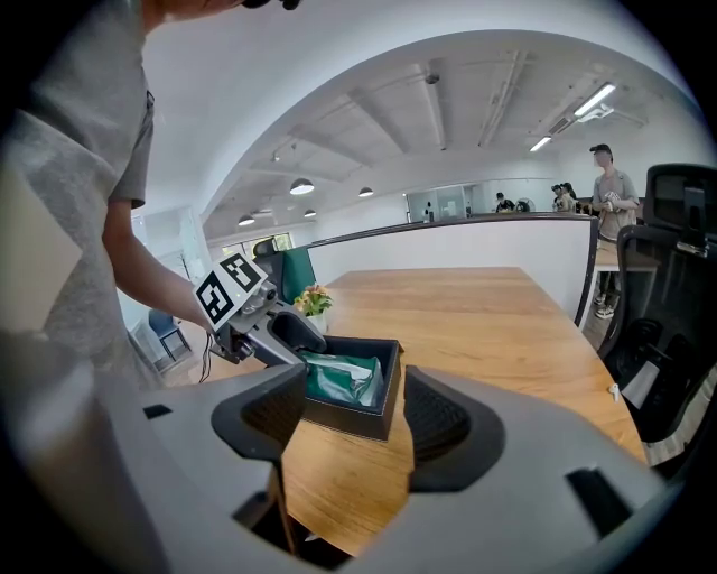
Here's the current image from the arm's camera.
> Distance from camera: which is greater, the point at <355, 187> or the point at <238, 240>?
the point at <355, 187>
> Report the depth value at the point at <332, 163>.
16.0 feet
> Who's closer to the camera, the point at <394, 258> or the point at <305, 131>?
the point at <394, 258>
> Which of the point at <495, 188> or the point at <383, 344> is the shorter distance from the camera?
the point at <383, 344>
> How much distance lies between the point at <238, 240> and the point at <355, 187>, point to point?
16.1 feet
